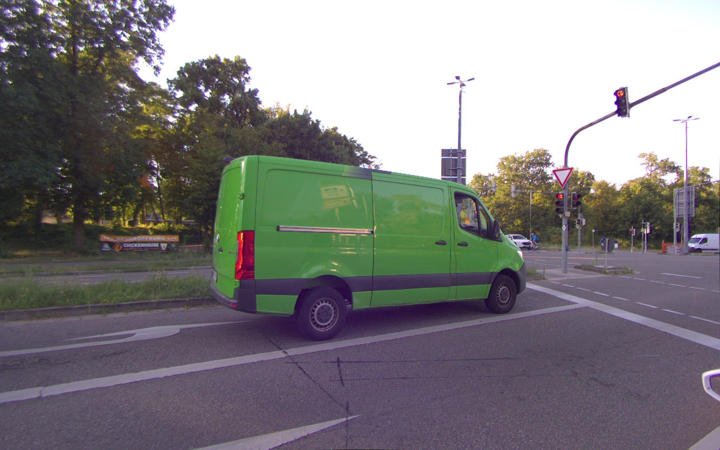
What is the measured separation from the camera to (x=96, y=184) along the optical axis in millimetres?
18826

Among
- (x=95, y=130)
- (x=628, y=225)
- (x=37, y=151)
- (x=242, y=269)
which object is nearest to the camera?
(x=242, y=269)

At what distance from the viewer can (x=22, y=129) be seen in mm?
15212

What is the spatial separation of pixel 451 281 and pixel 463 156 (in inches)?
1114

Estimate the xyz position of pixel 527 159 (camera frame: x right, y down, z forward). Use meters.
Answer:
(34.04, -13.44, 76.33)

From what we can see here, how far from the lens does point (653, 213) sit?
5644 centimetres

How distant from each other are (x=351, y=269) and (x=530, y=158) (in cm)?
8137

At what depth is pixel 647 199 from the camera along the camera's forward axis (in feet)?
189

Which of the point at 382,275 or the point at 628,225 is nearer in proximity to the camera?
the point at 382,275

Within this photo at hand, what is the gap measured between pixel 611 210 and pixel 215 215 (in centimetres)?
7313

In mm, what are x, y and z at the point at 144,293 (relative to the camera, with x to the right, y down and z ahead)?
(-4042, 1167, 6840)

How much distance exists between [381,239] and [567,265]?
46.8 ft

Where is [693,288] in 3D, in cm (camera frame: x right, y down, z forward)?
(883, 156, 984)

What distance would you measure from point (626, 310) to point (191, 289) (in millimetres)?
8278

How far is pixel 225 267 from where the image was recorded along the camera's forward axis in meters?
4.57

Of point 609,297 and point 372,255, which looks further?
point 609,297

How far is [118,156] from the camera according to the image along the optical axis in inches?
790

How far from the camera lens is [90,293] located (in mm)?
6437

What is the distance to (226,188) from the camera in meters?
4.84

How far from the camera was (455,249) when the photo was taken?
619cm

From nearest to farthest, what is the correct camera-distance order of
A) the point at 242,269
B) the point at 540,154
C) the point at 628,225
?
1. the point at 242,269
2. the point at 628,225
3. the point at 540,154

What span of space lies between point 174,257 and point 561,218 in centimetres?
7133

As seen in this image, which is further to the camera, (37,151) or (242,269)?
(37,151)
